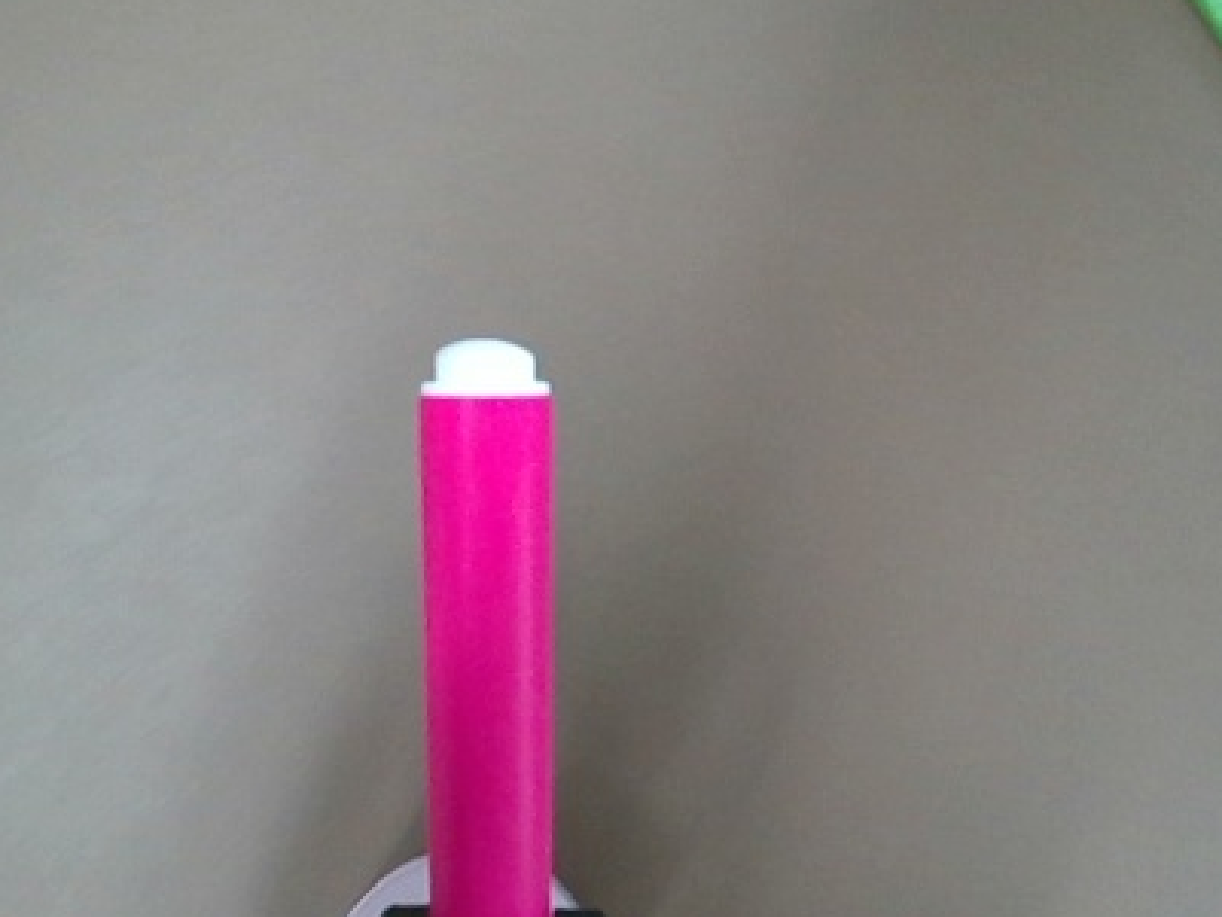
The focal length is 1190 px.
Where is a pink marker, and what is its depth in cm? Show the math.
Position in the image: (483, 406)
Opposite edges: (428, 738), (550, 738)
Size in pixels = 550 - 428 = 122 px
Actual size ≈ 1.4 cm
Depth = focal length · actual size / size in pixels = 1190 · 1.4 / 122 = 13.7 cm
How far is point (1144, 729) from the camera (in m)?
0.409
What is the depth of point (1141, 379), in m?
0.414
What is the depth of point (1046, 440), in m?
0.405
